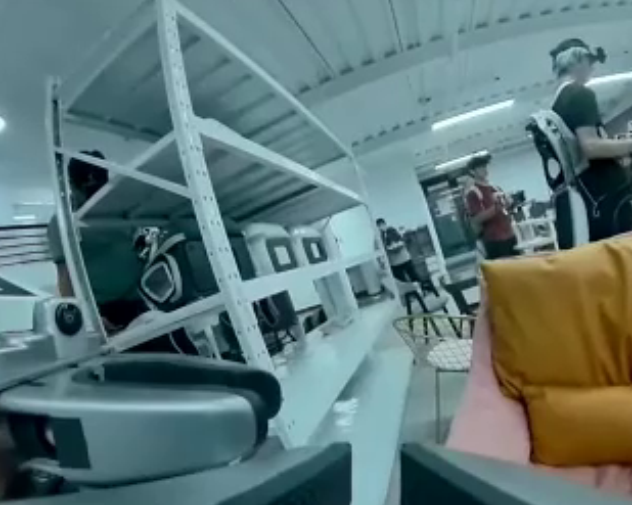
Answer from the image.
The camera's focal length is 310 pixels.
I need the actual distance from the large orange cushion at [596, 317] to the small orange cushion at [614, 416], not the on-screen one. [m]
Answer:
It's about 0.211 metres.
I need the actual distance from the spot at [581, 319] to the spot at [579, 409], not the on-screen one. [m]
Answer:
It's about 0.193 metres.
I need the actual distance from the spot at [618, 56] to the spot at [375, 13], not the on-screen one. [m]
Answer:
It's about 3.821 metres.
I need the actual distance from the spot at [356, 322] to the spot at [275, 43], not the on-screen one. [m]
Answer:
It's about 2.321 metres.
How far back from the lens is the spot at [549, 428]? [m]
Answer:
Its depth is about 0.452 metres.
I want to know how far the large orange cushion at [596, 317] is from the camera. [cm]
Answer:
That's 47.4 centimetres.
